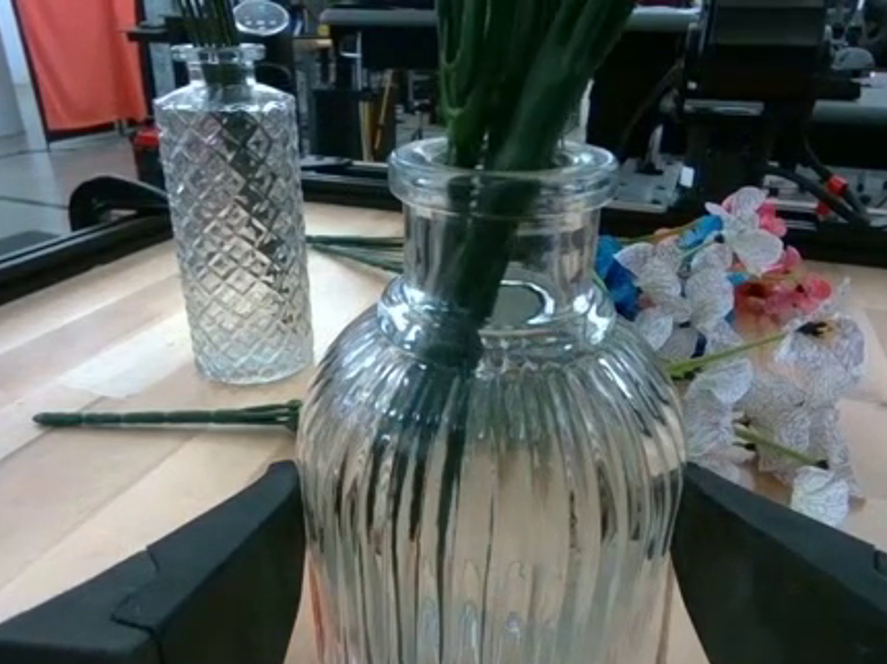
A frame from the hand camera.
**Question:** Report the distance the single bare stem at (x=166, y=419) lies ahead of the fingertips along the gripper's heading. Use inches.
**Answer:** That'd be 5.6 inches.

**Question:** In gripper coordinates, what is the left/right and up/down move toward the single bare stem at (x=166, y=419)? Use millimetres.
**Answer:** In the tool frame, pointing the fingers straight at the single bare stem at (x=166, y=419) calls for a shift of 114 millimetres to the left and 49 millimetres down.

